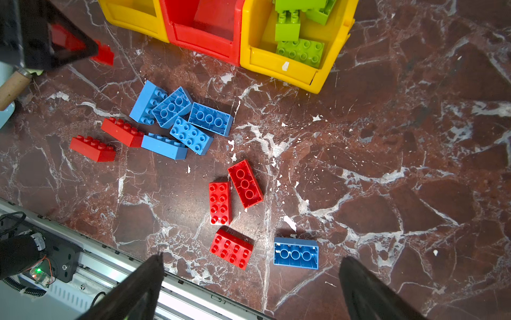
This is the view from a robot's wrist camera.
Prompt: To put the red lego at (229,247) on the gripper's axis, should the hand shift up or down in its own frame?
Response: down

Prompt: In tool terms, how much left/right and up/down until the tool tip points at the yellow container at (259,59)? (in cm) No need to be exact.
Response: right: 2, up: 9

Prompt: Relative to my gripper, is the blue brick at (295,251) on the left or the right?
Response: right

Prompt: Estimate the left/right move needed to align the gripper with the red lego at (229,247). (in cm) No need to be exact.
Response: left: 3

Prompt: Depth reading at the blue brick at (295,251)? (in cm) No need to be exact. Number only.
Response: 28

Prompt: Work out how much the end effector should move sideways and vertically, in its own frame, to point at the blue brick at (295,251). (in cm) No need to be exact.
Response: right: 7, down: 15

